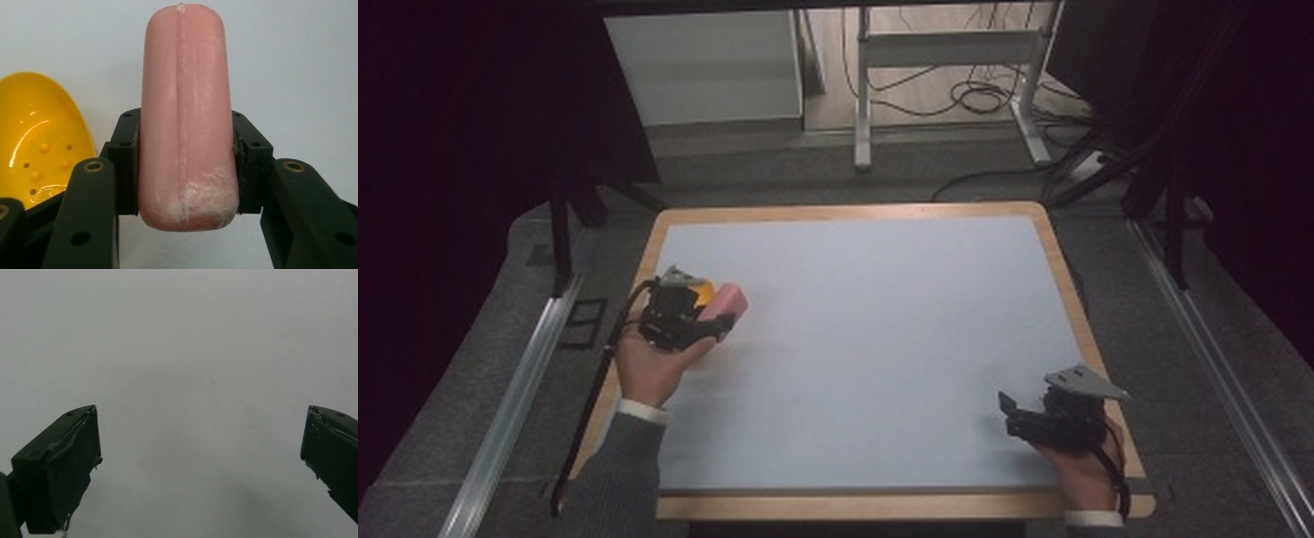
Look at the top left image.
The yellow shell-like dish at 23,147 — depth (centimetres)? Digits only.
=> 16.8
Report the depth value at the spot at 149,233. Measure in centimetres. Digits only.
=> 18.0
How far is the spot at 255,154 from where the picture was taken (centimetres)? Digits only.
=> 8.0
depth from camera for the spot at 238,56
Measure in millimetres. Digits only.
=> 266
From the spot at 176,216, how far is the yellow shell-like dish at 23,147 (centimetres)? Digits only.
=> 14.5
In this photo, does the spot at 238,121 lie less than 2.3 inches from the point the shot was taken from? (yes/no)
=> No.
